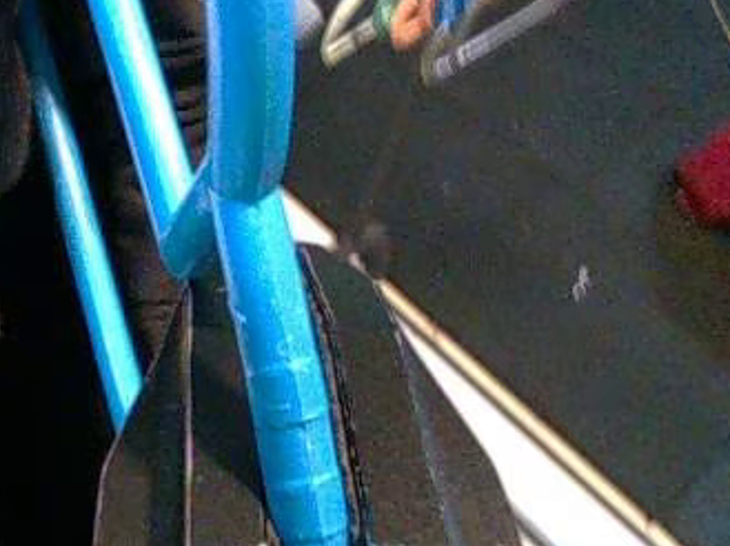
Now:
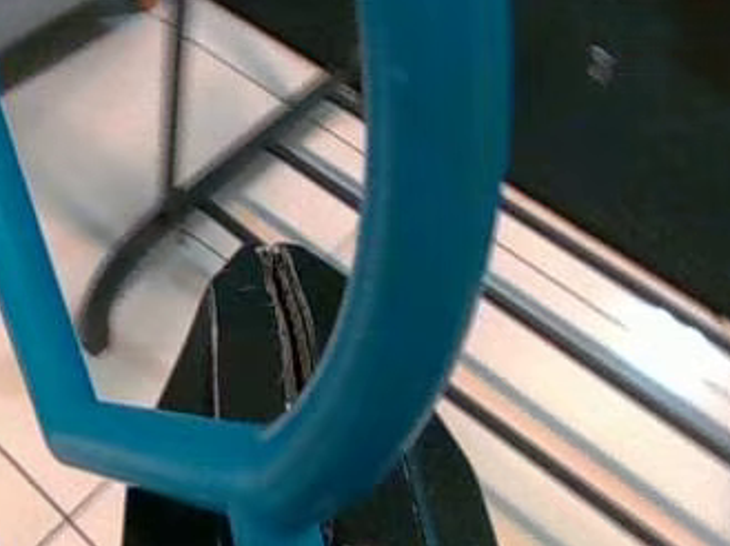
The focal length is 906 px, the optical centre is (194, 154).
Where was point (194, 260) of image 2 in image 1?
hidden
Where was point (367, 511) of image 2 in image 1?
on the gripper
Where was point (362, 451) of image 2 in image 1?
on the gripper
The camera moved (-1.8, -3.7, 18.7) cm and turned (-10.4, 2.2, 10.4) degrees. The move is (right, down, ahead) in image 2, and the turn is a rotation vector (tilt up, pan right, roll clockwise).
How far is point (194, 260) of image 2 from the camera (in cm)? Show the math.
Same point in image 1: hidden, so can't triangulate
Depth ≈ 98.1 cm
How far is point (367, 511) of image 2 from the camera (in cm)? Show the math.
Same point in image 1: it moves with the camera, so can't triangulate
Depth ≈ 6.8 cm
